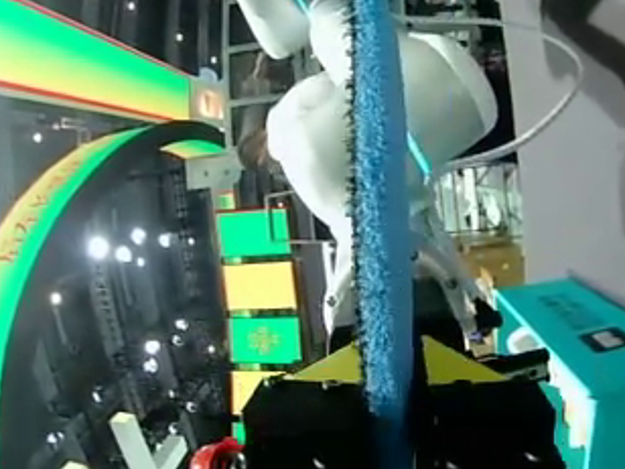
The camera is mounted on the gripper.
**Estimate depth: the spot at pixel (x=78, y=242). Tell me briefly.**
The camera is separated from the spot at pixel (x=78, y=242) by 4.617 m.

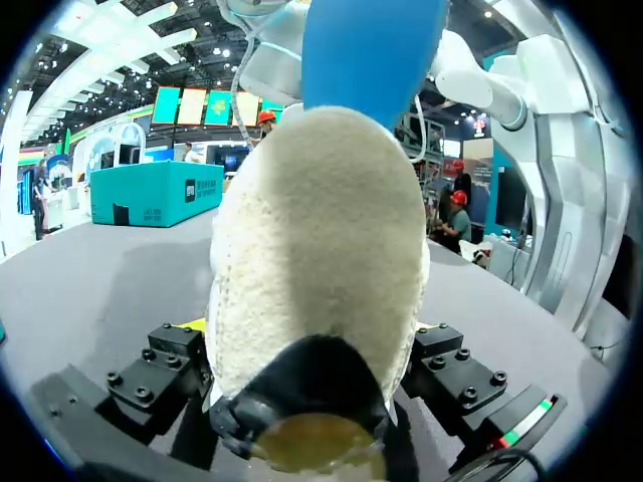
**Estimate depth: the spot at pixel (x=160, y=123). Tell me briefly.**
The camera is separated from the spot at pixel (x=160, y=123) by 3.816 m.

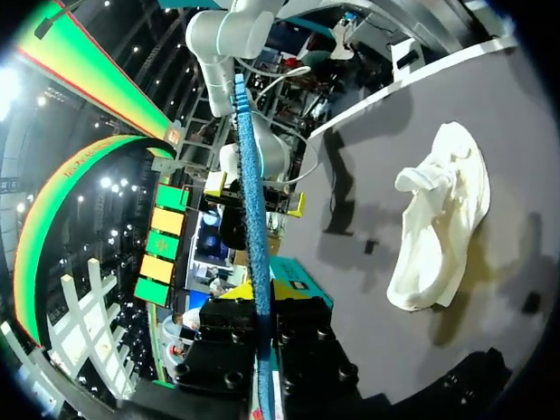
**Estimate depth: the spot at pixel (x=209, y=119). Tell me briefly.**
The camera is separated from the spot at pixel (x=209, y=119) by 2.391 m.

